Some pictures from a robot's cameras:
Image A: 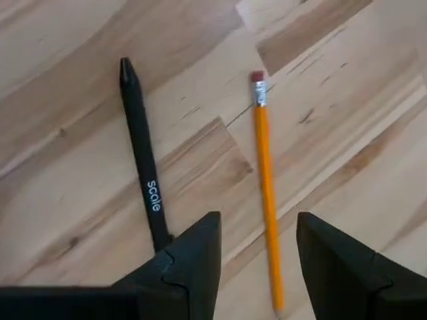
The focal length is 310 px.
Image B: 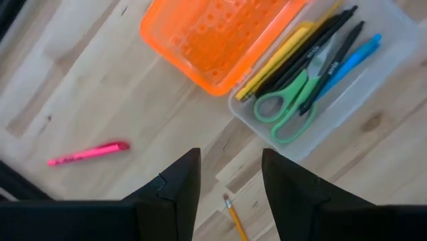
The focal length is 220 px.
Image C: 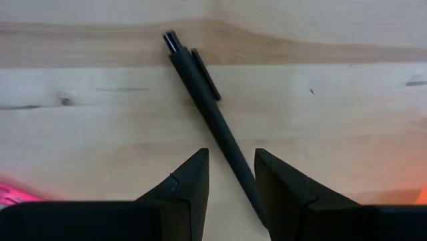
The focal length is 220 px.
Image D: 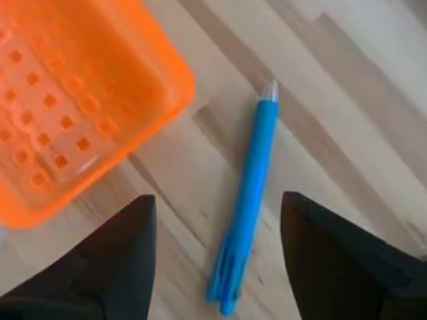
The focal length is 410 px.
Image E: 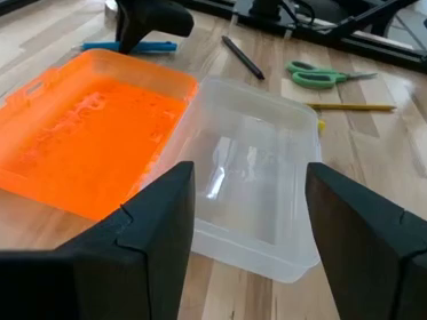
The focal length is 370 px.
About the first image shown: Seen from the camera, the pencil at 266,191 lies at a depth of 20 centimetres.
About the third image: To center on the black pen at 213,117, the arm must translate left.
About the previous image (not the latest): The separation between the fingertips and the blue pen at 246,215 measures 14 centimetres.
